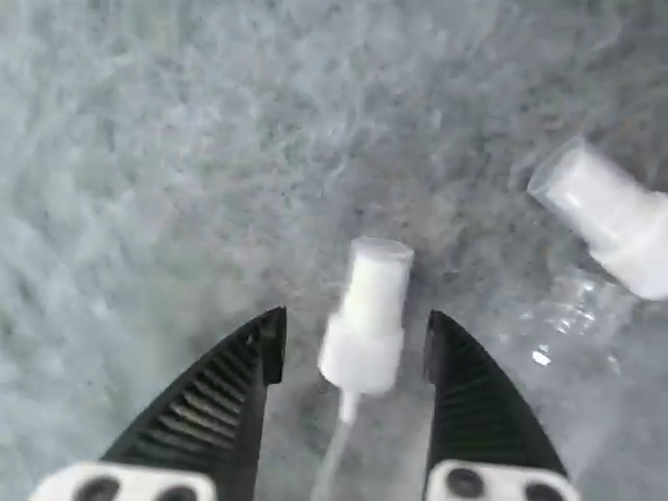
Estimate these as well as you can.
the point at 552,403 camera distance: 17 centimetres.
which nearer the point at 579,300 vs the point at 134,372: The point at 579,300.
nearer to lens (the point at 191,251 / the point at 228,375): The point at 228,375.
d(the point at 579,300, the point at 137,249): 16 centimetres.
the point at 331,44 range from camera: 15 centimetres.
